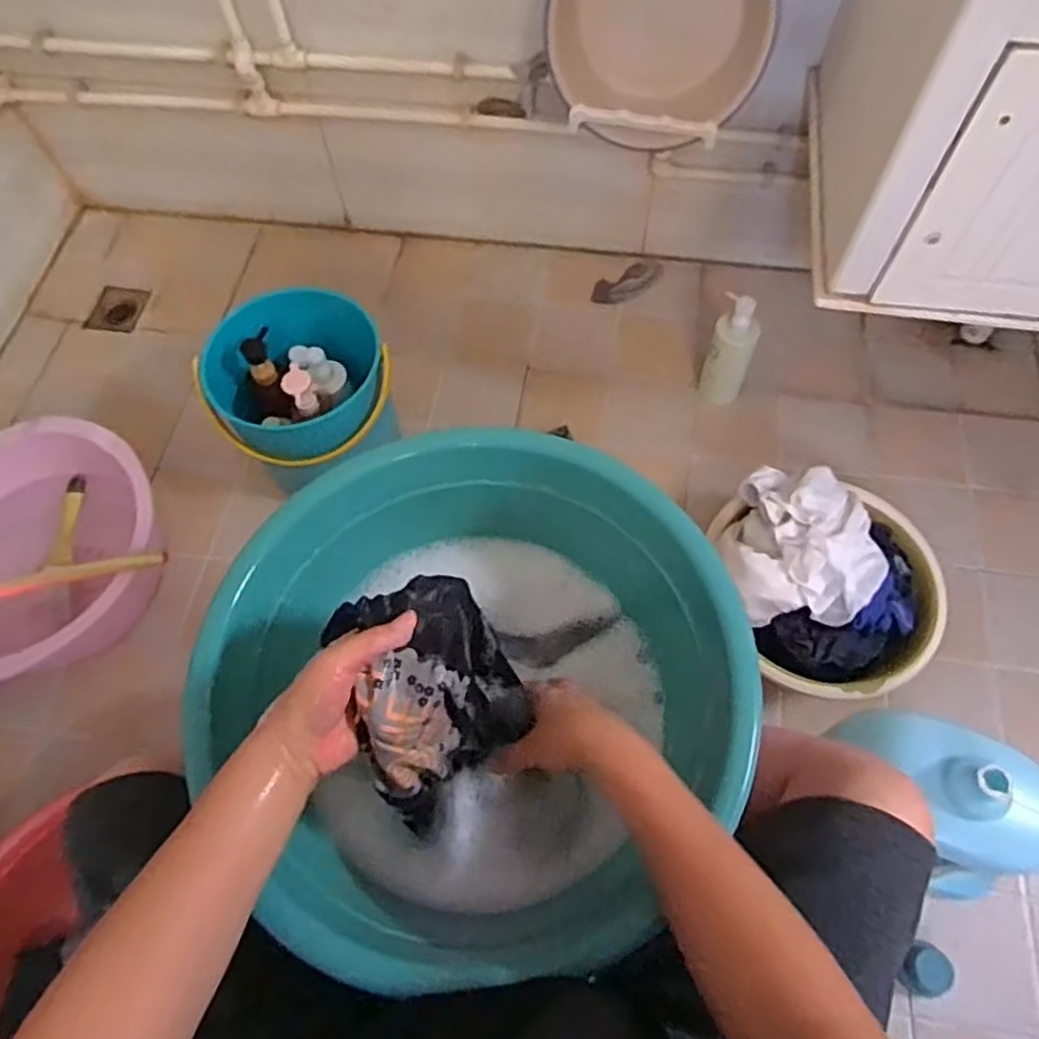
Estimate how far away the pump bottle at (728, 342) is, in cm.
122.1
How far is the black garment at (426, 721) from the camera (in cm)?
54.1
